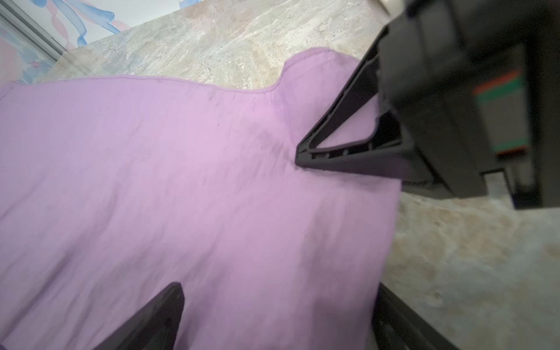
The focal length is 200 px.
**Question:** Is the spot at pixel column 170, row 111 nearer to the point the photo was taken from than the spot at pixel column 272, row 166?
**Answer:** nope

**Question:** Is the spot at pixel column 309, row 36 nearer to the point the photo was taken from than the spot at pixel column 380, row 324?
**Answer:** nope

**Question:** Is the spot at pixel column 315, row 178 nearer to the point the photo was taken from than the spot at pixel column 344, row 166?
**Answer:** nope

**Question:** Estimate how far from the lens the spot at pixel column 98, row 226 is.
**Answer:** 147 millimeters

**Question:** The spot at pixel column 170, row 111 to the spot at pixel column 315, row 178, how far?
**Answer:** 168 millimeters

